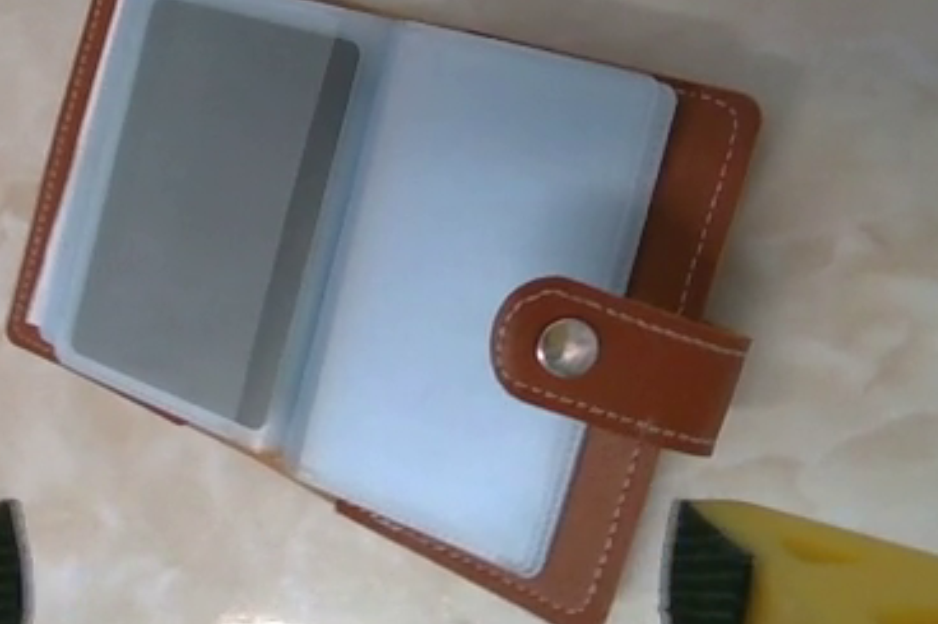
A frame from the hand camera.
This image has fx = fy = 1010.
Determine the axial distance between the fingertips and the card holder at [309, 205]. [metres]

0.118

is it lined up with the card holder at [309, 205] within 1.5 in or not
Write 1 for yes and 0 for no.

1

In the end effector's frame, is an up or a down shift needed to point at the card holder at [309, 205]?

down

